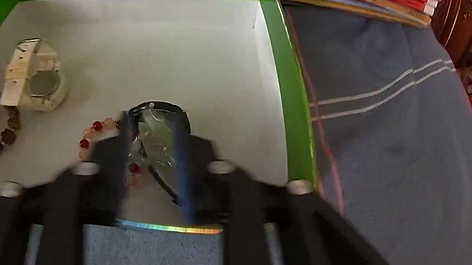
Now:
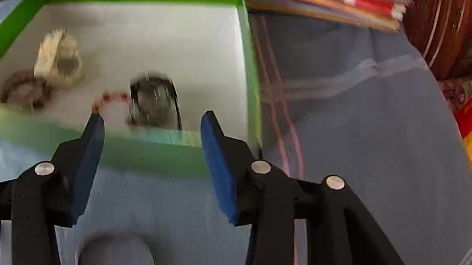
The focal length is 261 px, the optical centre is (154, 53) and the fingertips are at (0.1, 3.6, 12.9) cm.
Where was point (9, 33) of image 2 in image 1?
out of view
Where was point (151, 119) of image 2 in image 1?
[157, 156]
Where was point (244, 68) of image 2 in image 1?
[277, 81]
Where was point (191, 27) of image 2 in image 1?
[204, 24]
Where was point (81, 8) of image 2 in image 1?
[66, 4]
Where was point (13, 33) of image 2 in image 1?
out of view
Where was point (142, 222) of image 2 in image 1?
out of view
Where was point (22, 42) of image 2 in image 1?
out of view
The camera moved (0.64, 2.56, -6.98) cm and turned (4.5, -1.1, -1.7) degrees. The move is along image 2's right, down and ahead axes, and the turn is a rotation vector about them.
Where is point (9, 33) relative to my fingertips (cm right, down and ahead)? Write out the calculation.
Match in image 1: out of view, so can't triangulate
Estimated depth: about 28.9 cm
Right of the camera: about -18.0 cm
Down from the camera: about -2.5 cm
Offset = (right, down, depth) - fingertips = (-18.0, -2.5, 28.9) - (0.1, 3.6, 12.9) = (-18.1, -6.1, 16.0) cm
Would closing now pinch that exact spot? no
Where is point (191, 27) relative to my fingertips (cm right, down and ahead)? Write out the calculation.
Match in image 1: (204, 24)
Lens distortion: small
With the camera's turn undone = (204, 24) rotated by (-4.5, 1.1, 1.7) degrees = (209, 46)
Disparity in y = 46 - 27 = 19 px
Pixels from centre = 46 - 53 = -7 px
Depth = (focal length * move down - pixels from centre * move ahead) / disparity = (261 * 2.56 - (-7) * (-6.98)) / 19 = (668.16 - 48.86) / 19 = 619.3 / 19 = 32.6 cm
Right of the camera: about 4.8 cm
Down from the camera: about -3.3 cm
Offset = (right, down, depth) - fingertips = (4.8, -3.3, 32.6) - (0.1, 3.6, 12.9) = (4.7, -6.9, 19.7) cm
Would closing now pinch that exact spot? no
